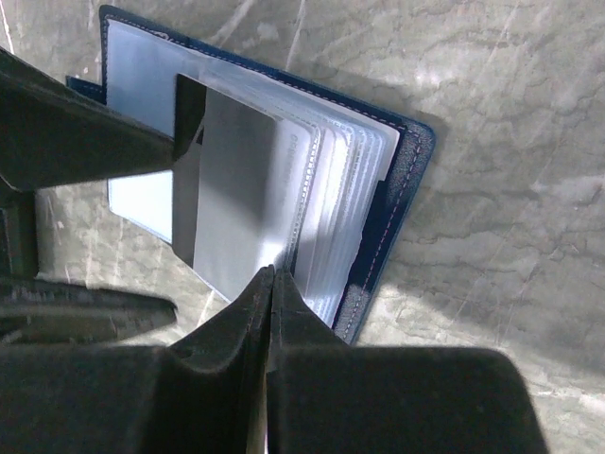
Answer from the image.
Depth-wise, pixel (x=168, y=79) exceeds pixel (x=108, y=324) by 4 centimetres.
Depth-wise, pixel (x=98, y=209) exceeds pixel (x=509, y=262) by 13 centimetres.
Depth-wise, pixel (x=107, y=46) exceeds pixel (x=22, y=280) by 7 centimetres.
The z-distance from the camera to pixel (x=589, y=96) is 10 centimetres.
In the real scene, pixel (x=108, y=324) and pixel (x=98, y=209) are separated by 15 centimetres, point to point.
